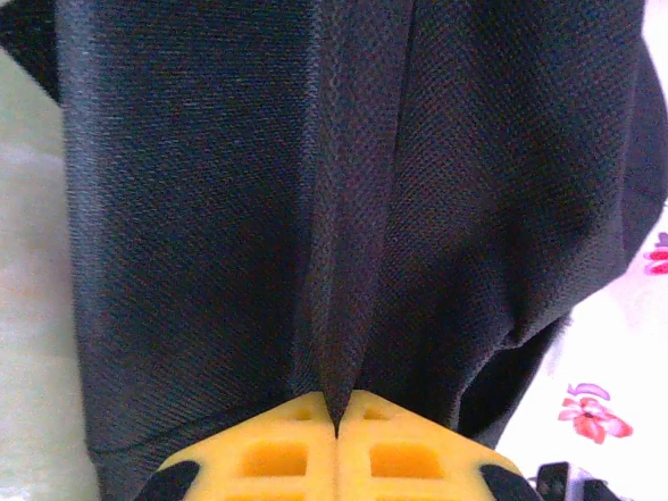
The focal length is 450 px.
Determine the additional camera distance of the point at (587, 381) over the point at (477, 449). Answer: Close to 63.2 centimeters.
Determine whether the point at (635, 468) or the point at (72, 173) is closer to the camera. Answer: The point at (72, 173) is closest.
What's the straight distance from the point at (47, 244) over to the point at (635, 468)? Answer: I'd say 80.7 centimeters.
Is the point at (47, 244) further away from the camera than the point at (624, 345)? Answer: no
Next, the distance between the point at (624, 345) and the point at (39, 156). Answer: approx 80.1 centimeters
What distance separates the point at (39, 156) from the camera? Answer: Estimated at 10.4 centimeters.
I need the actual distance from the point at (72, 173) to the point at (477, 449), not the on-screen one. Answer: Estimated: 8.3 centimeters.
